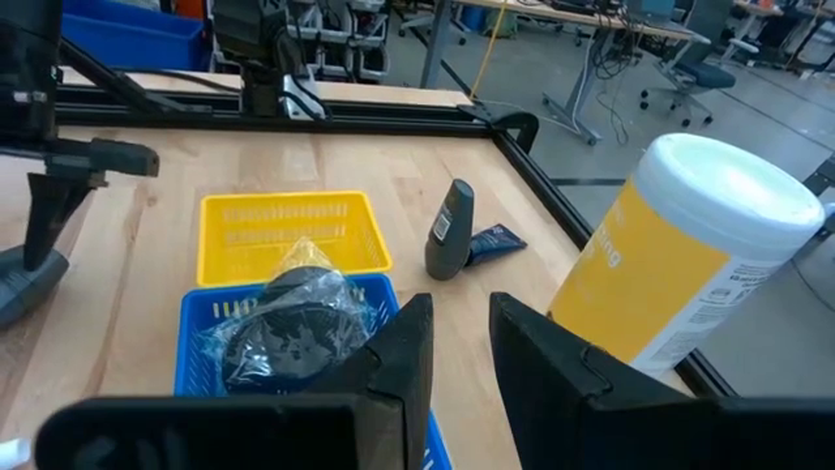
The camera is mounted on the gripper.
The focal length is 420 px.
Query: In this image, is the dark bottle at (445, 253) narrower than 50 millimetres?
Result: Yes.
